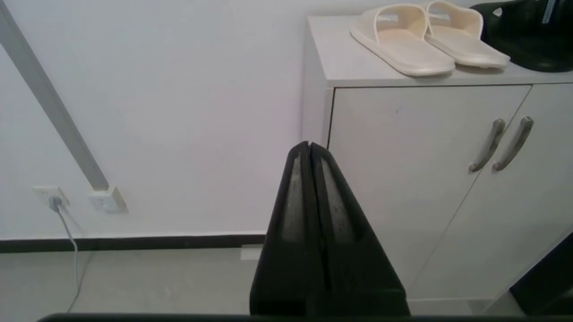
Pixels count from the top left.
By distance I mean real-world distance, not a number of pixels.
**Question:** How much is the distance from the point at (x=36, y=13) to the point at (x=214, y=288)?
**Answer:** 0.847m

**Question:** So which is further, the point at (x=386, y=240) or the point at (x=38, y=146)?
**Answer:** the point at (x=38, y=146)

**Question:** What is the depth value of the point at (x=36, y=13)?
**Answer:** 0.568m

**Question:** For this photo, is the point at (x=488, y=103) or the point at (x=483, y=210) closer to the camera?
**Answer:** the point at (x=488, y=103)

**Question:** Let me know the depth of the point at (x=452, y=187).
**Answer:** 0.491m

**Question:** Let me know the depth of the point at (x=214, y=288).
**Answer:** 0.959m

